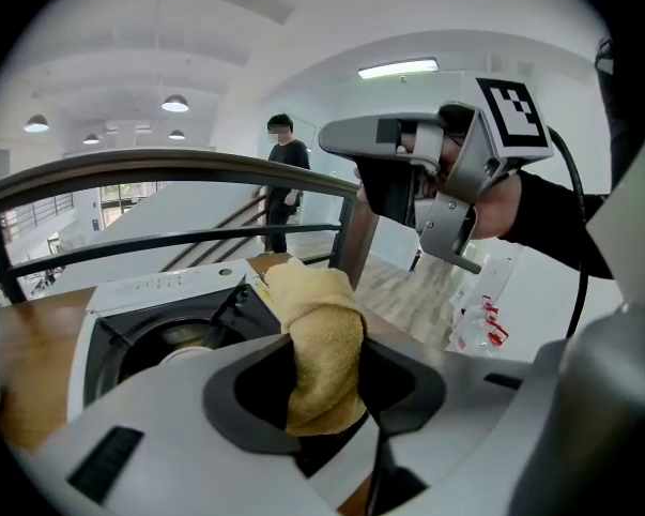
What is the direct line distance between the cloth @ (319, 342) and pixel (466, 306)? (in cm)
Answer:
Approx. 193.0 centimetres.
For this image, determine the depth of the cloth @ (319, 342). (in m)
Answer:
Approx. 0.073 metres.
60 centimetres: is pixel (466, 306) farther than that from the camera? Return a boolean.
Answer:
True
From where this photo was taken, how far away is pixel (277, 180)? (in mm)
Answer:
Approx. 501 millimetres.
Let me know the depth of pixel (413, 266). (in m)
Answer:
Approx. 2.767 metres.
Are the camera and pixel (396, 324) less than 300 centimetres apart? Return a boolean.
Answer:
True
